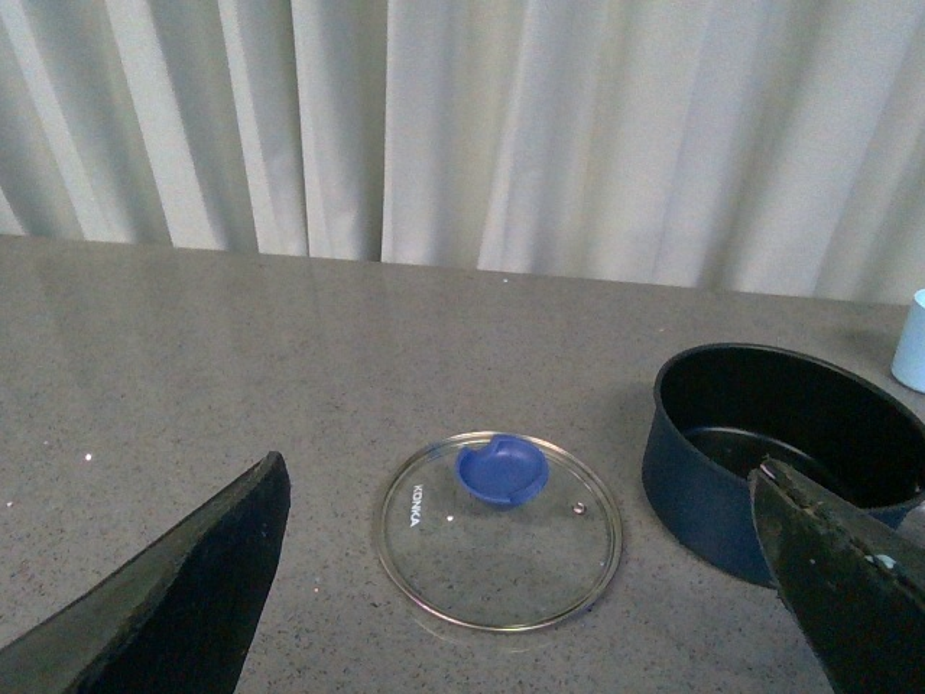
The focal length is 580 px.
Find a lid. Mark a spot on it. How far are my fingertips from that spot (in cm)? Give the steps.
Where the fingertips would meet: pixel (511, 477), depth ≈ 10.2 cm
Lid: pixel (499, 534), depth ≈ 39.1 cm
Ahead = object depth − fingertip depth = 39.1 − 10.2 = 28.9 cm
Right of the fingertips ≈ 1.7 cm
Down from the fingertips ≈ 10.0 cm
Straight-line distance = √(ahead² + right² + down²) = √(28.9² + 1.7² + 10.0²) = 30.6 cm
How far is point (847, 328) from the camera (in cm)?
64.7
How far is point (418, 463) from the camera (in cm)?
44.4
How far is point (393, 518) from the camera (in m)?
0.401
